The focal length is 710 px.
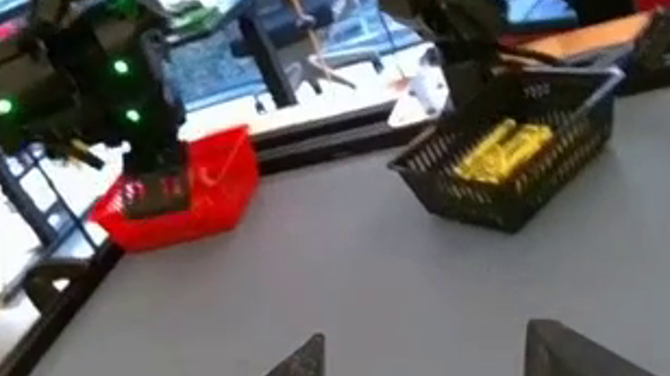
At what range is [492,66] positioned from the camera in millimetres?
622

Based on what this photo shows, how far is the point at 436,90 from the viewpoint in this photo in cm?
70.9

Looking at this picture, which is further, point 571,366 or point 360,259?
point 360,259

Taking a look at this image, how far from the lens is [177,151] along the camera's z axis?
1.992ft

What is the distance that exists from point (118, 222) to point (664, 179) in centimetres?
48.3

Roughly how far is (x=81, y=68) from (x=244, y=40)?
1915 mm

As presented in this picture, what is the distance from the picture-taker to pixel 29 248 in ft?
10.61

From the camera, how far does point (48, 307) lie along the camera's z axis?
25.44 inches

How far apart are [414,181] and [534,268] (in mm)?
121

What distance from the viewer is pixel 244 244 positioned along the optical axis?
63.7 centimetres

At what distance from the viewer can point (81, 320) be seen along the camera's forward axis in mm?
630

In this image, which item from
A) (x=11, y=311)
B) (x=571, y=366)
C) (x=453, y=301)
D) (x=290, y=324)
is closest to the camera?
(x=571, y=366)

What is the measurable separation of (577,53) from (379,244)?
303mm

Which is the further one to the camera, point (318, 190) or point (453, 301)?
point (318, 190)

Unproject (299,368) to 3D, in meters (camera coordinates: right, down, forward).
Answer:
(-0.005, 0.023, 0.088)

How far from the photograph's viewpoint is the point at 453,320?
0.44 m

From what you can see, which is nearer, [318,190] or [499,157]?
[499,157]

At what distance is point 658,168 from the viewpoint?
0.50m

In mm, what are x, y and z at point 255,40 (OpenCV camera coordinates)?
(-262, -484, 2366)

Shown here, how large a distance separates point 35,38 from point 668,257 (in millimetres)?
441

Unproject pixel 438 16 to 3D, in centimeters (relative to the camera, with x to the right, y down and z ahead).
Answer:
(8.8, -14.5, 60.7)

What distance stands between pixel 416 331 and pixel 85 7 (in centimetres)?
32.5

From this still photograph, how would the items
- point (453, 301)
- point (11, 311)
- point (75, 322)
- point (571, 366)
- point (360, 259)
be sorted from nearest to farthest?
point (571, 366)
point (453, 301)
point (360, 259)
point (75, 322)
point (11, 311)
